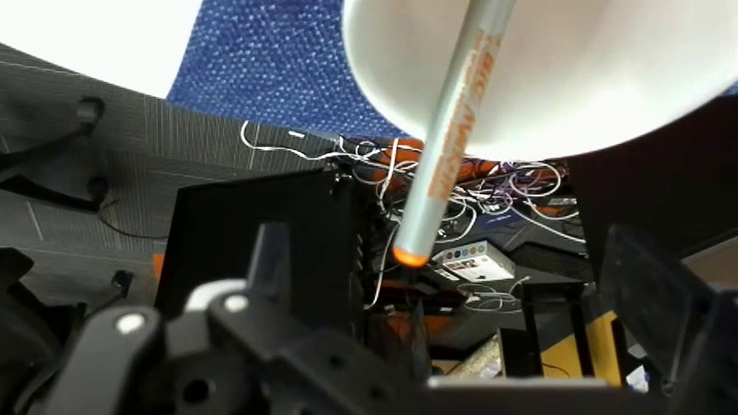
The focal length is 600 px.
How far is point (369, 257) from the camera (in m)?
1.627
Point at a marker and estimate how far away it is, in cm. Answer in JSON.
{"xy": [458, 97], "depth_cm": 14.2}
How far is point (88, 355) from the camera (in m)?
0.099
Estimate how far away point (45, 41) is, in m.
0.250
